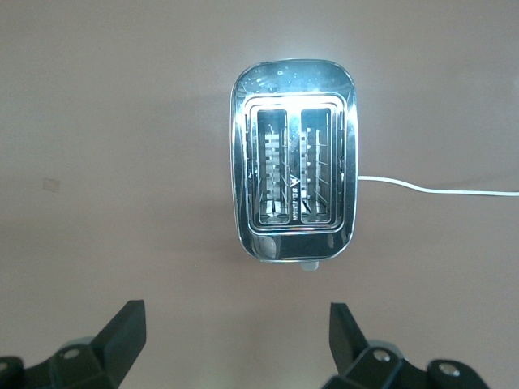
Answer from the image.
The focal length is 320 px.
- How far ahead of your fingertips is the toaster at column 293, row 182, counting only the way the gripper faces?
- approx. 9.1 in
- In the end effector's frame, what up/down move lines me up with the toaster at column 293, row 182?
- 1.9 in up
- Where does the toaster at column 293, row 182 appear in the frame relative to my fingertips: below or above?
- above
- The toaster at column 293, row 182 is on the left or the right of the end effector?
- right
